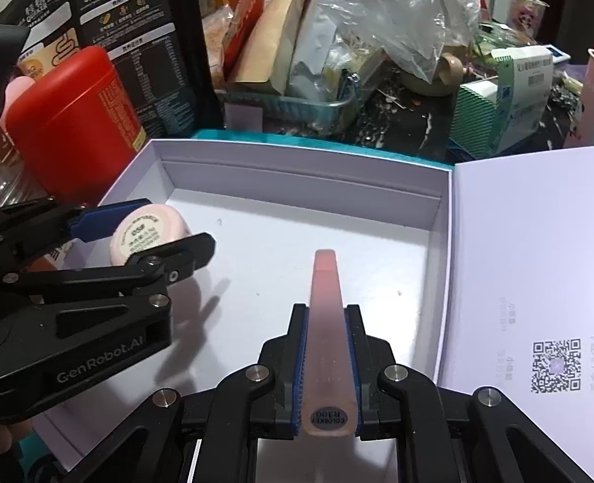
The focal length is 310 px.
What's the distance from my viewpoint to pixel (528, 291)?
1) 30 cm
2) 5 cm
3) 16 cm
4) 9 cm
4
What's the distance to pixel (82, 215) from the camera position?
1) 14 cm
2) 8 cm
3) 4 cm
1
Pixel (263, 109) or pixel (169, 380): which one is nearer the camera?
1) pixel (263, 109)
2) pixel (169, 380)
2
